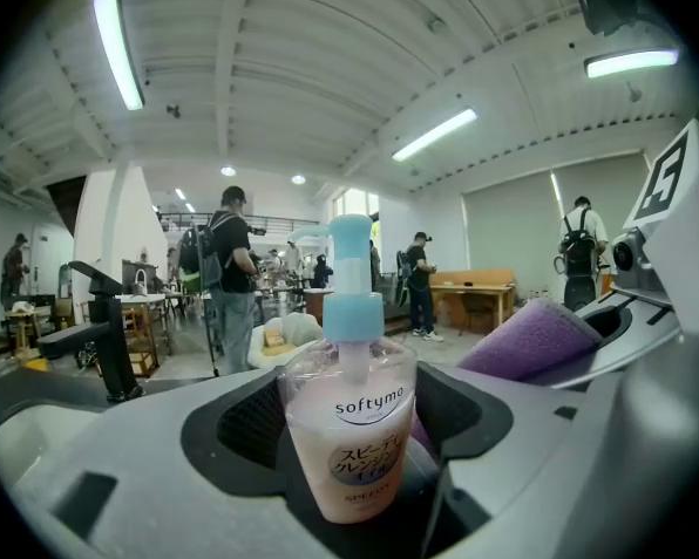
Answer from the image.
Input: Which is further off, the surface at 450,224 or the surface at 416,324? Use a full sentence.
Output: Of the surface at 450,224 and the surface at 416,324, the one with the larger depth is the surface at 450,224.
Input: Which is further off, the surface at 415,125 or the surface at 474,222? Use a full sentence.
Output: Of the surface at 415,125 and the surface at 474,222, the one with the larger depth is the surface at 474,222.
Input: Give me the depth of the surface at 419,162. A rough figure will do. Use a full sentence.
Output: Seen from the camera, the surface at 419,162 lies at a depth of 2.7 meters.
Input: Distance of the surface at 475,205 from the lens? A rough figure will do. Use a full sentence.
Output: The surface at 475,205 lies at roughly 2.9 meters from the camera.
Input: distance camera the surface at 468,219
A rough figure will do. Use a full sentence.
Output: The camera sees the surface at 468,219 at a depth of 3.0 meters.
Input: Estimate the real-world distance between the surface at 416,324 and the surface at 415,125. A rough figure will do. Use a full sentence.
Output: The distance of the surface at 416,324 from the surface at 415,125 is about 3.0 meters.
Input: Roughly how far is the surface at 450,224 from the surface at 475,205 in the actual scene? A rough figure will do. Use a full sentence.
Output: The direct distance between the surface at 450,224 and the surface at 475,205 works out to 0.6 meters.
